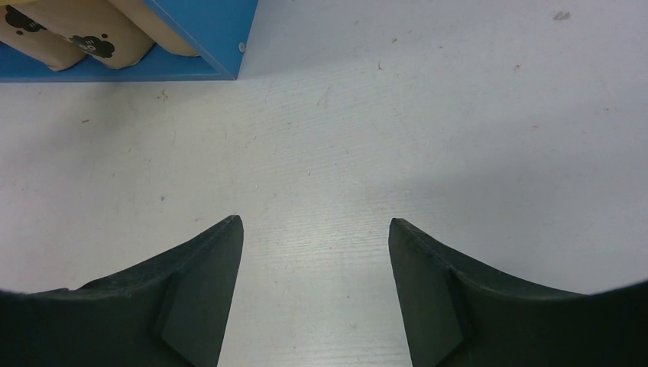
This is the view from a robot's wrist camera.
the tan roll at (86, 21) left/right of gripper: left
the tan roll at (86, 21) forward offset from fingertips along the gripper's axis: 26.0 cm
